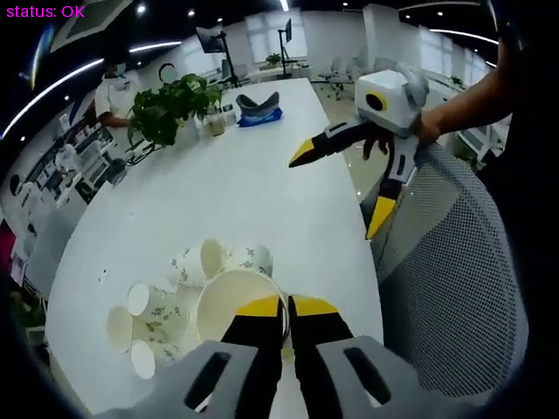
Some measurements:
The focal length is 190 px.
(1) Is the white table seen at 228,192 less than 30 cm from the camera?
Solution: no
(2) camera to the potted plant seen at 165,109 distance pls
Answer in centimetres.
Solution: 46.4
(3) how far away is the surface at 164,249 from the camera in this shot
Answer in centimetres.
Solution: 31.8
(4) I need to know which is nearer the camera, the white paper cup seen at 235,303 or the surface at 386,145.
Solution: white paper cup seen at 235,303
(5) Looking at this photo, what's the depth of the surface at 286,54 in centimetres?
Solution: 204.5
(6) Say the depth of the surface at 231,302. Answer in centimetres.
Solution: 12.2
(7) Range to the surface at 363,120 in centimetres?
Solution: 21.4
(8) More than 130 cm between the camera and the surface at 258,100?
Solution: no
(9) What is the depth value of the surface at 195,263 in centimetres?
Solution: 21.2
